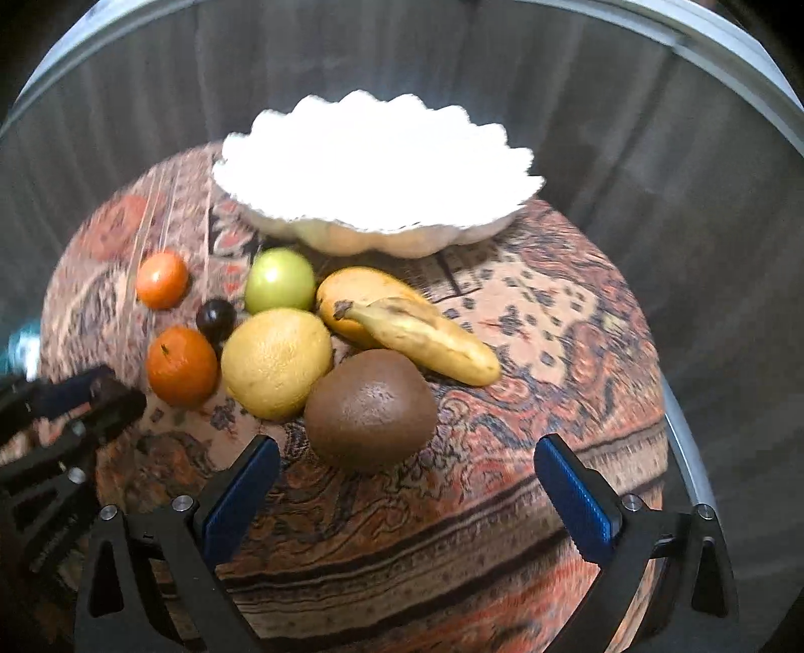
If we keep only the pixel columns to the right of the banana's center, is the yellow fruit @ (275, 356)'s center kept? no
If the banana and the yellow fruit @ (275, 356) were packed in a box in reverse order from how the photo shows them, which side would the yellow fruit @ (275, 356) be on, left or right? right
